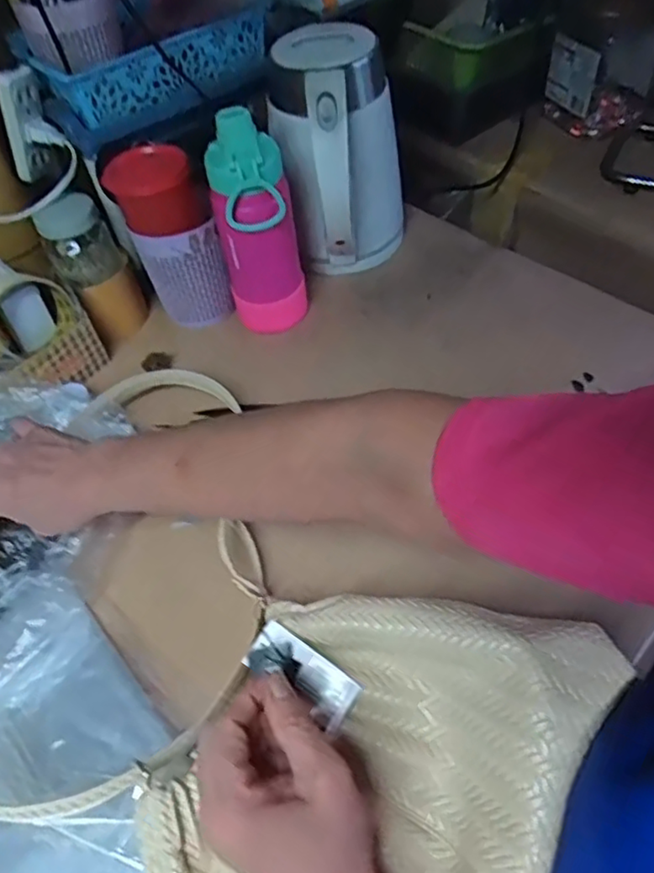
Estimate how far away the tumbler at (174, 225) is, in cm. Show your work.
Edges: (132, 147), (219, 322)
Physical size ≈ 19.4 cm
Apparent size = √((219 - 132)² + (322 - 147)²) = 195 px
Focal length ≈ 620 px
Distance from the camera = focal length × physical size / apparent size = 620 × 19.4 / 195 = 61.7 cm
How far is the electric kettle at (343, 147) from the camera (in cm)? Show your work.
Edges: (315, 23), (351, 274)
Physical size ≈ 26.2 cm
Apparent size = √((351 - 315)² + (274 - 23)²) = 254 px
Distance from the camera = focal length × physical size / apparent size = 620 × 26.2 / 254 = 64.0 cm
